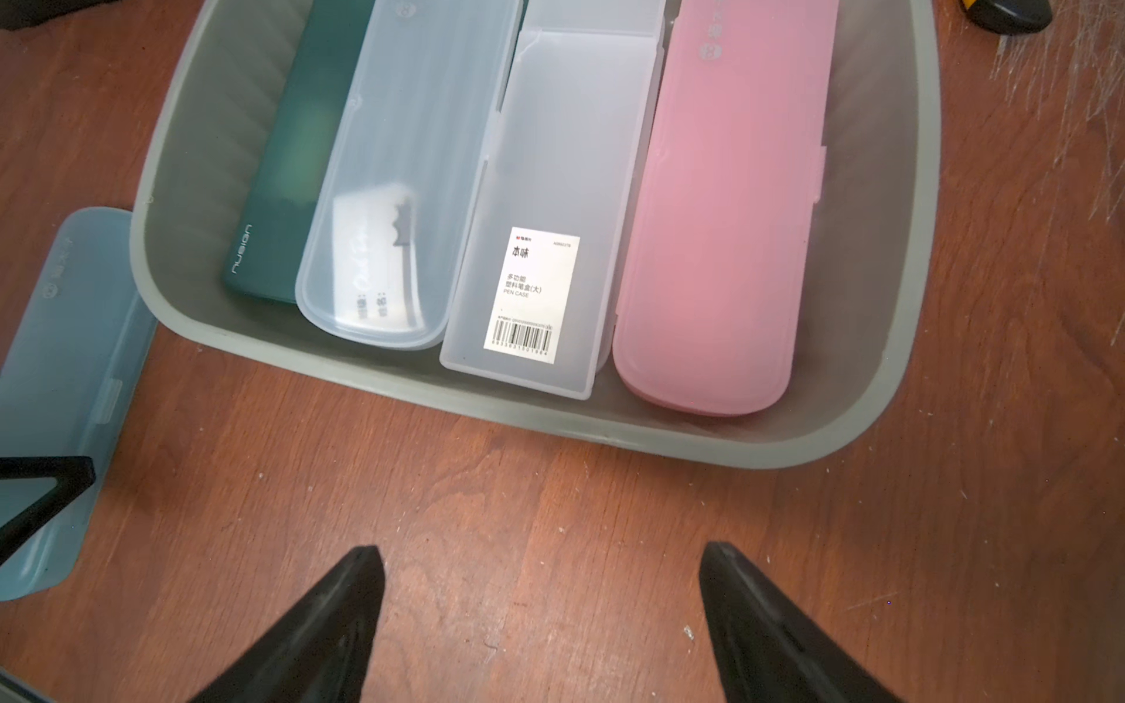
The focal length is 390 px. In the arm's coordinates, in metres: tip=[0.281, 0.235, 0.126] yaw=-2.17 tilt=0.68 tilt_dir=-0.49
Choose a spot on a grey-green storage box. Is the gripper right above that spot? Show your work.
Grey-green storage box: pixel (670, 438)
Where the gripper would land: (567, 500)
Gap right in the picture: about 0.042 m
Gap up in the picture: about 0.030 m
Picture right, in the arm's axes = (cos(yaw), sin(yaw)) = (cos(-2.17), sin(-2.17)) = (-0.564, -0.826)
Picture up, in the arm's axes = (-sin(yaw), cos(yaw)) = (0.826, -0.564)
Move = gap right * picture right + gap up * picture up = 0.042 * (-0.564, -0.826) + 0.030 * (0.826, -0.564) = (0.001, -0.052) m
New position = tip + move = (0.281, 0.235) + (0.001, -0.052) = (0.282, 0.183) m
Distance to move = sqrt(0.001^2 + (-0.052)^2) = 0.052 m
Lined up (within 0.02 m)? 0.052 >= 0.02, so no
